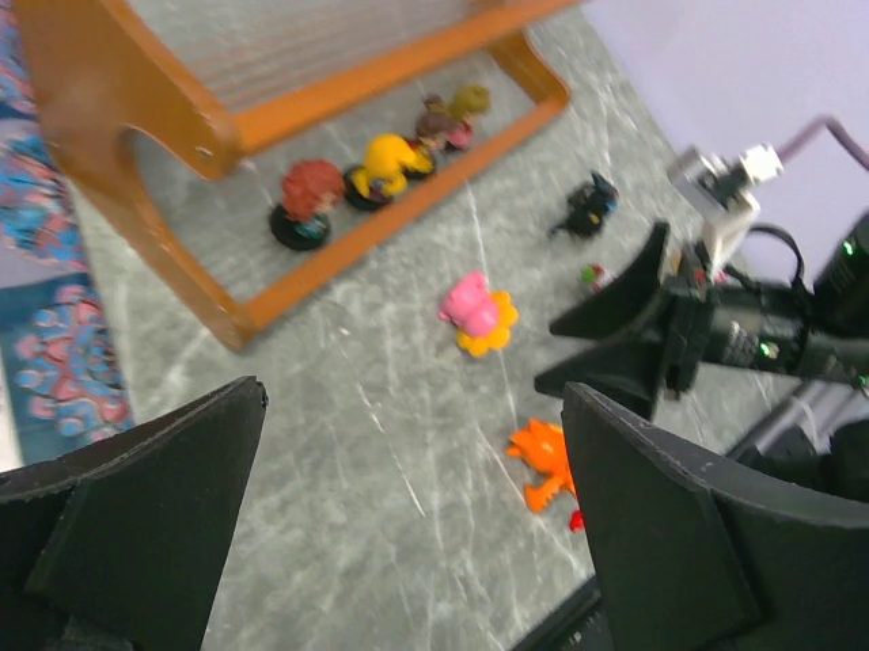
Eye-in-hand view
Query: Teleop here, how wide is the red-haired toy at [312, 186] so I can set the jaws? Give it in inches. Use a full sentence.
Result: From the image, the width of the red-haired toy at [312, 186] is estimated at 1.3 inches.
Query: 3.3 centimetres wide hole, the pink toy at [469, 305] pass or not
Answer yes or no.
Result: no
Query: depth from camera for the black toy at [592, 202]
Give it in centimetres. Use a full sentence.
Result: The black toy at [592, 202] sits 53.7 centimetres from the camera.
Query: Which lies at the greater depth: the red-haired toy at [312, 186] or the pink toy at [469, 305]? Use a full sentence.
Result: Of the red-haired toy at [312, 186] and the pink toy at [469, 305], the one with the larger depth is the pink toy.
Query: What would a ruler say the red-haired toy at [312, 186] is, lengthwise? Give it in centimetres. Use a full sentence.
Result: The overall length of the red-haired toy at [312, 186] works out to 6.9 centimetres.
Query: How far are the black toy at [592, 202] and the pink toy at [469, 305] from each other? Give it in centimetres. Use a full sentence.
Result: A string stretched from the black toy at [592, 202] to the pink toy at [469, 305] would measure 20.5 centimetres.
